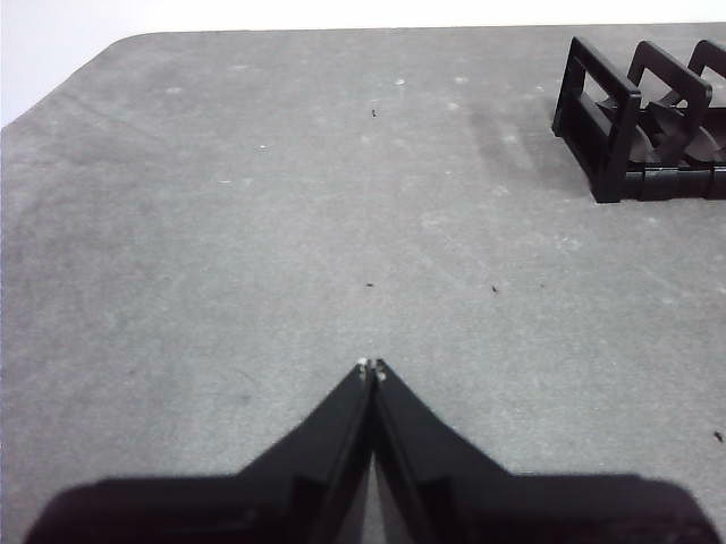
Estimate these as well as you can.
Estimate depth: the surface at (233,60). approx. 62.1 centimeters
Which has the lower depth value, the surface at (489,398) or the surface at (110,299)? the surface at (489,398)
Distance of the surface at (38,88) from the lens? approx. 61.3 centimeters
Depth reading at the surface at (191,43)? approx. 67.2 centimeters
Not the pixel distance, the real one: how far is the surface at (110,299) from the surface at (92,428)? approx. 8.7 centimeters
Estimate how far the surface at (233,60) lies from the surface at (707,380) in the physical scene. approx. 58.2 centimeters
